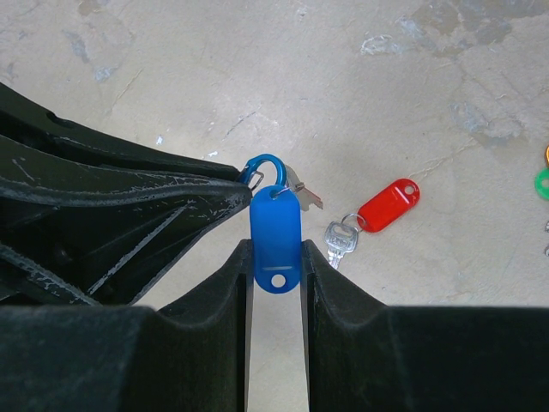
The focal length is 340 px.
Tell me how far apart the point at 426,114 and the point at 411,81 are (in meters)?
0.025

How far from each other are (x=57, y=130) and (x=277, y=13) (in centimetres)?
20.7

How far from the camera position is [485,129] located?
22.1cm

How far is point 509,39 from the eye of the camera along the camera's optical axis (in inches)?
8.38

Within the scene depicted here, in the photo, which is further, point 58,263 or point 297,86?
point 297,86

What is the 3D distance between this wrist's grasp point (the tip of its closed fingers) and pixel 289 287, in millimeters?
20

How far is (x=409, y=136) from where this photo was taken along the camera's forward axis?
23.6cm

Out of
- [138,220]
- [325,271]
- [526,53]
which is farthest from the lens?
[526,53]

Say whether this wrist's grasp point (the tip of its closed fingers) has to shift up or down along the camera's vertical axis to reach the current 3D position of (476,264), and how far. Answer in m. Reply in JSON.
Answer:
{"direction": "down", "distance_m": 0.022}

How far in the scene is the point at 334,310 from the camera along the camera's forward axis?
0.239 feet

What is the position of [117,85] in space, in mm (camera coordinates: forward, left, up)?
(305, 149, 114)

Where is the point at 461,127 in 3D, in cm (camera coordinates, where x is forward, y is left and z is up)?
(22.5, -12.3, 5.6)

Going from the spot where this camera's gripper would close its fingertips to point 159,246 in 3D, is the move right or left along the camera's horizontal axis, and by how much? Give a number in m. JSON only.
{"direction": "left", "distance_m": 0.050}

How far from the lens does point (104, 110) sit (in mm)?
312

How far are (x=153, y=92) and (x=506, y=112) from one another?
273mm

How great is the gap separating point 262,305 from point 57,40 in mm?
318

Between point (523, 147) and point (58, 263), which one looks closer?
point (58, 263)

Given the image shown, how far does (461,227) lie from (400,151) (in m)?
0.067

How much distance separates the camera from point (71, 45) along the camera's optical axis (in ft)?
1.038

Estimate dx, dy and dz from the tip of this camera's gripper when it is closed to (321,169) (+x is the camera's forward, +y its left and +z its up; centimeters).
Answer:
(10.7, -3.2, 4.7)

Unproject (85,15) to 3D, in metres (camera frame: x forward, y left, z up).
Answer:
(0.308, 0.181, 0.181)

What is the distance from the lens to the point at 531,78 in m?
0.211

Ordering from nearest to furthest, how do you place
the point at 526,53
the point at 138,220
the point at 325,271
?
1. the point at 325,271
2. the point at 138,220
3. the point at 526,53

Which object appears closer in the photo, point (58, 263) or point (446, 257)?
point (58, 263)

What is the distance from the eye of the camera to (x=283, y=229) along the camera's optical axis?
0.146 m

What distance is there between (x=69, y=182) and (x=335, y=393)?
88mm

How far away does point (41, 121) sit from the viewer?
0.339 ft
